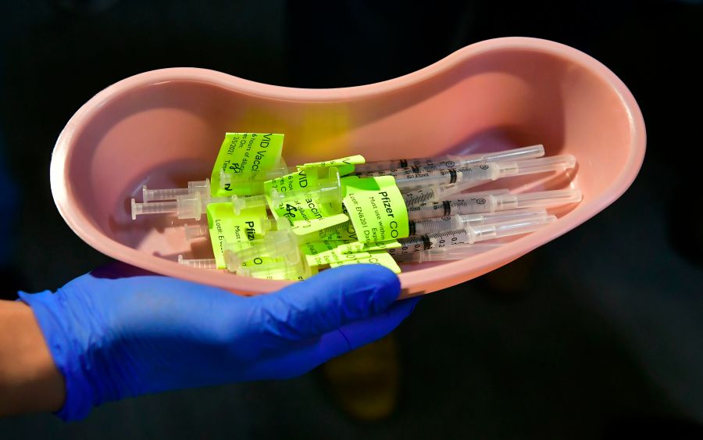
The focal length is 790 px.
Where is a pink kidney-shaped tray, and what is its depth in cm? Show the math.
Location: (341, 126)
Opposite edges: (51, 169), (641, 117)
Size in the image = sqrt((641 - 51)**2 + (169 - 117)**2) = 592 px
Physical size ~ 27.1 cm
Depth = focal length * physical size / size in the image = 790 * 27.1 / 592 = 36.2 cm
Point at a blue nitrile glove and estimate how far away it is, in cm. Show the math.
Location: (204, 330)
Opposite edges: (51, 345), (410, 311)
Size in the image = sqrt((410 - 51)**2 + (345 - 311)**2) = 361 px
Physical size ~ 14.0 cm
Depth = focal length * physical size / size in the image = 790 * 14.0 / 361 = 30.6 cm
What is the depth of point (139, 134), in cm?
35.3
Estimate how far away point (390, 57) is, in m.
0.48
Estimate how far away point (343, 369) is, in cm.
41.3
